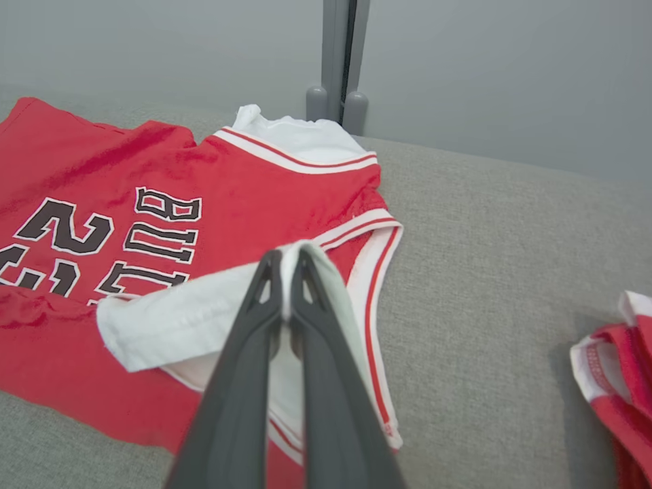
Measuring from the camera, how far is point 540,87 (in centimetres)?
49.0

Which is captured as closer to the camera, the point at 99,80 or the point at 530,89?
the point at 530,89

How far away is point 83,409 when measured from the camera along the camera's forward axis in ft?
0.547

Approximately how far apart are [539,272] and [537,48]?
0.369 meters

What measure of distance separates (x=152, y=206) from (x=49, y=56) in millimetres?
742

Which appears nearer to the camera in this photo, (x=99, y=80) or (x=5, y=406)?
(x=5, y=406)

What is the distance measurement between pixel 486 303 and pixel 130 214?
264 mm

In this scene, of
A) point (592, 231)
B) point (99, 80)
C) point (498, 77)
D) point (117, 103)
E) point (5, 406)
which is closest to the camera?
point (5, 406)

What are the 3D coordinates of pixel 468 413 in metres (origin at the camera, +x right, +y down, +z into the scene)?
(0.077, 0.092, 0.189)

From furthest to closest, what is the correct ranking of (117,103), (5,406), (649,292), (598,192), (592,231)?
(117,103) → (598,192) → (592,231) → (649,292) → (5,406)

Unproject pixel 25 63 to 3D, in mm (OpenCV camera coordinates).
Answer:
(-714, -434, 690)

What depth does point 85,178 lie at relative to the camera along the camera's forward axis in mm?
260

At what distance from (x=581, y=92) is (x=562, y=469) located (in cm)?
50.2

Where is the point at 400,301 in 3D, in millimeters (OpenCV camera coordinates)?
(48, 37, 222)

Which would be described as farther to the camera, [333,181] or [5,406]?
[333,181]

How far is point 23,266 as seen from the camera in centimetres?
21.3

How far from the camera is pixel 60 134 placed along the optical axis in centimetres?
29.5

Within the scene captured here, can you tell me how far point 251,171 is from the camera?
0.274 m

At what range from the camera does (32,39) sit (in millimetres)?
627

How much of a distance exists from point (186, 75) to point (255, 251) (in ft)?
1.791

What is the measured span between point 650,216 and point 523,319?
18.2cm

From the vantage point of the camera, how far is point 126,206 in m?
0.250

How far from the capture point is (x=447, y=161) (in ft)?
1.057
